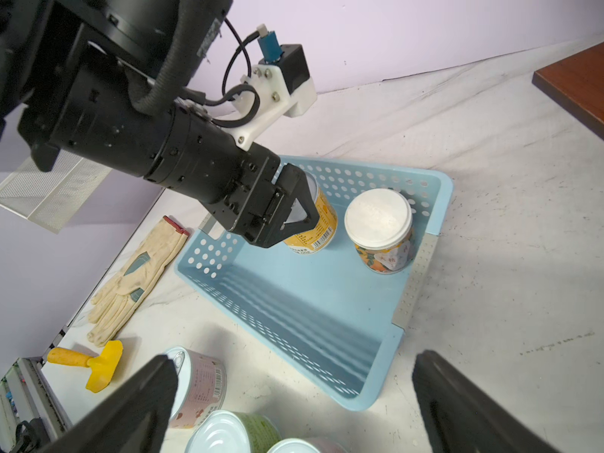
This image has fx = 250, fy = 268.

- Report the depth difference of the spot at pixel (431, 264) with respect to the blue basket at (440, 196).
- 0.056 m
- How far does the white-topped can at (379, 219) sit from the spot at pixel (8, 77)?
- 0.260 m
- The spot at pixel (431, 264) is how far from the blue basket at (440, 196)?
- 0.088 m
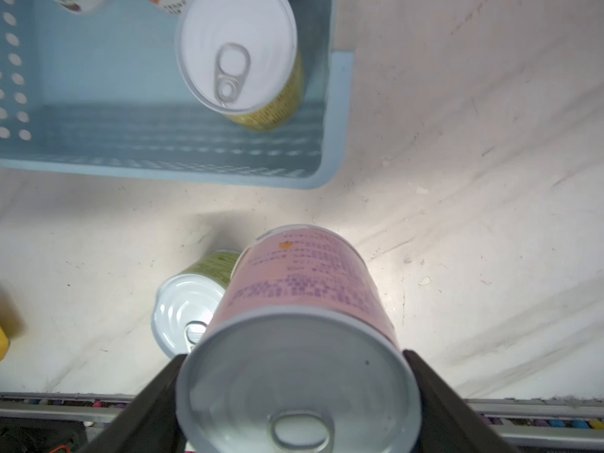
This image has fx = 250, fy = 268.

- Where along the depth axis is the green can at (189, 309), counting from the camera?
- 0.191 m
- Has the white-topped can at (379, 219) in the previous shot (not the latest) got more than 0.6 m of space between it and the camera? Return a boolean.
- false
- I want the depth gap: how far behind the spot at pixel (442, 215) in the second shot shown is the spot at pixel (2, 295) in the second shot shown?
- 0.072 m
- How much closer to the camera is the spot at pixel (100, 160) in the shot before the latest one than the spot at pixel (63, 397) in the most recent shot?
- 0.167 m
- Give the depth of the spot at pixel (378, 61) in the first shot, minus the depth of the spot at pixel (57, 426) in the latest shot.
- 0.167 m
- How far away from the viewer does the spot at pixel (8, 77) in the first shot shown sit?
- 0.097 m
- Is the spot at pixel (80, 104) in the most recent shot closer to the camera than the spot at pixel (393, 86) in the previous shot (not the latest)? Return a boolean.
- true
